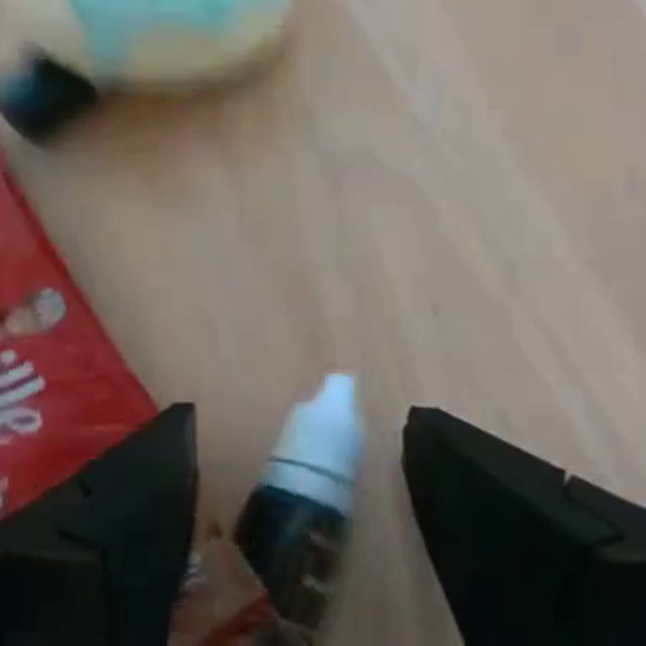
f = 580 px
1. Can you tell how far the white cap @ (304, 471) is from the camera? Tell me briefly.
Looks like 0.105 m.
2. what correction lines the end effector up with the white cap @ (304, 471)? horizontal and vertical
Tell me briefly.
Just 0.001 m right and 0.005 m down.
